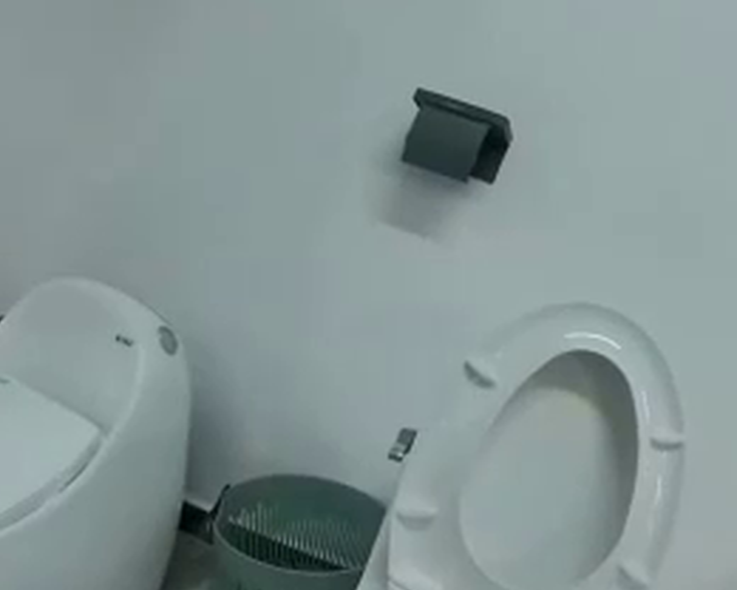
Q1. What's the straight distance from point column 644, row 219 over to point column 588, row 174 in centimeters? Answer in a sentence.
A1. The vector from point column 644, row 219 to point column 588, row 174 has a length of 14.6 cm.

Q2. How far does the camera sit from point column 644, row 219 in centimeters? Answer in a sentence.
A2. Point column 644, row 219 lies at roughly 75.1 cm from the camera.

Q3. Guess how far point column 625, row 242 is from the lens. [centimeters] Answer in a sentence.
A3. From the viewpoint of this photo, point column 625, row 242 is 76.3 cm away.

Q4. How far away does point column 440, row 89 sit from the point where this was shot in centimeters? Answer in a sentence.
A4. The image puts point column 440, row 89 at a depth of 90.9 cm.

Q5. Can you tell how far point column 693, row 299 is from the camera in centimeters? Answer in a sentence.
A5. The distance from the camera to point column 693, row 299 is 70.5 cm.

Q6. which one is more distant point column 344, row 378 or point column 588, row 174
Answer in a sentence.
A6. Out of point column 344, row 378 and point column 588, row 174, the one further from the camera is point column 344, row 378.

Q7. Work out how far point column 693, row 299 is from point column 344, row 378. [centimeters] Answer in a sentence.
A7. The Euclidean distance from point column 693, row 299 to point column 344, row 378 measures 75.9 cm.

